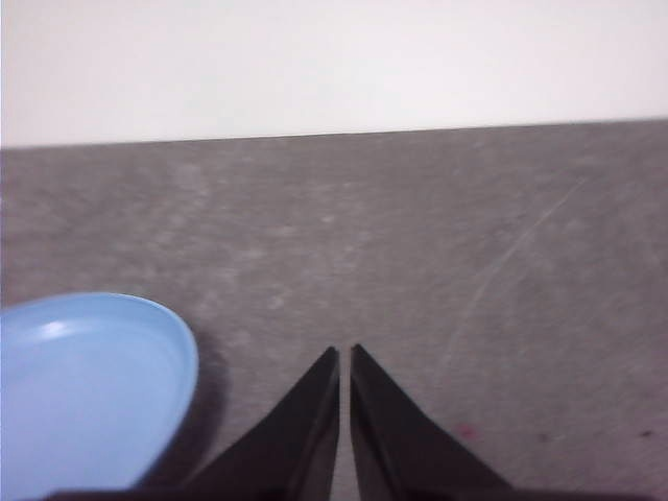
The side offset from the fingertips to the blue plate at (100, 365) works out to 6.2 inches left.
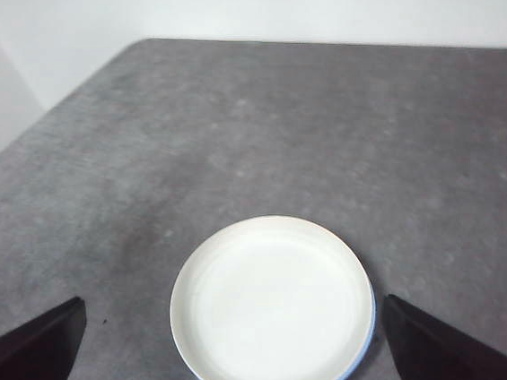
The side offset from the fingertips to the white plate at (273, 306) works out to 1.6 inches right.
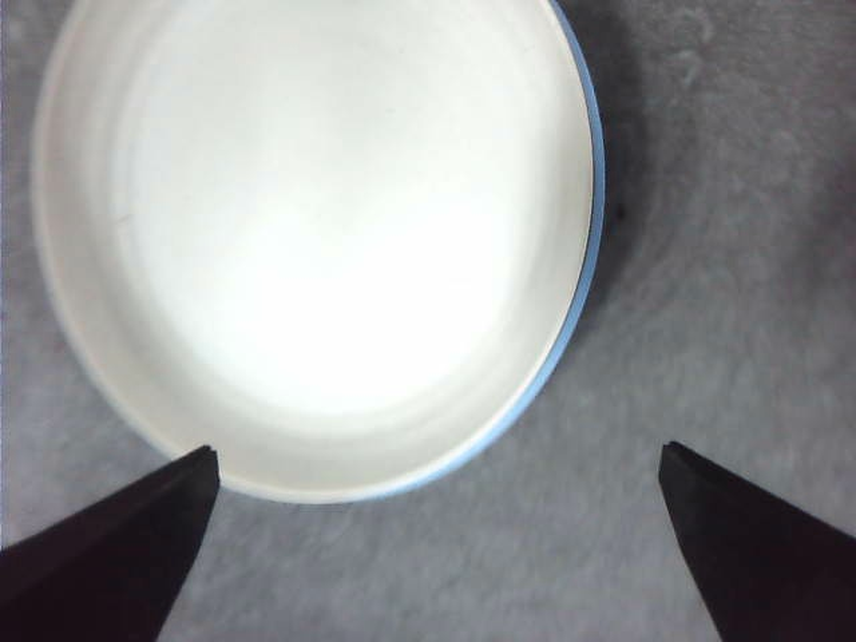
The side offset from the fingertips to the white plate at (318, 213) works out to 1.8 inches left.
